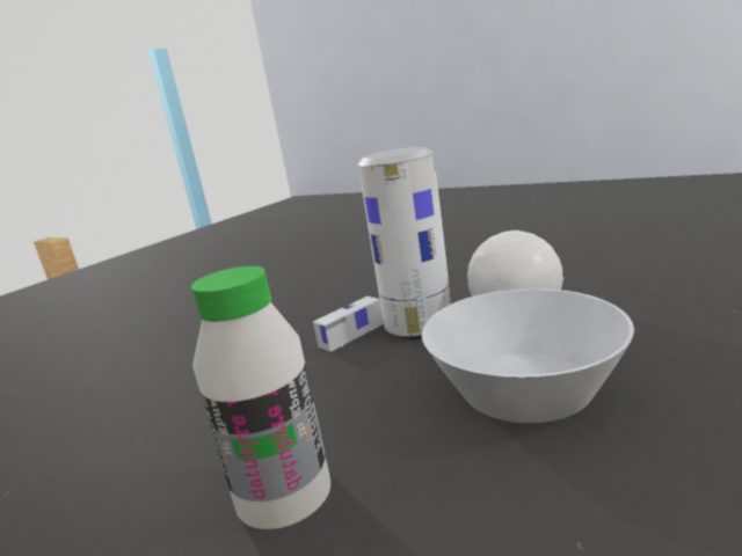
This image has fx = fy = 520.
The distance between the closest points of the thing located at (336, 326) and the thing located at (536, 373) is 9cm.
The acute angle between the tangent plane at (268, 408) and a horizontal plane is 90°.
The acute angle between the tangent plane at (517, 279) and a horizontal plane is 74°.
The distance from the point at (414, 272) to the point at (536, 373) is 11cm.
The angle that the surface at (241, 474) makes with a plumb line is 0°.
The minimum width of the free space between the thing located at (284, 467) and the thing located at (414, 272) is 14cm.
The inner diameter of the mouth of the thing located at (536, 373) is 11cm.
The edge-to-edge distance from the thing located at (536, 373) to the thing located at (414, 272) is 3cm.
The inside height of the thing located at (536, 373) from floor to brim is 4cm.
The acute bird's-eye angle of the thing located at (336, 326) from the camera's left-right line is 42°.
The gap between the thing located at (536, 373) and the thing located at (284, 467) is 7cm.
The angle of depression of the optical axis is 18°.
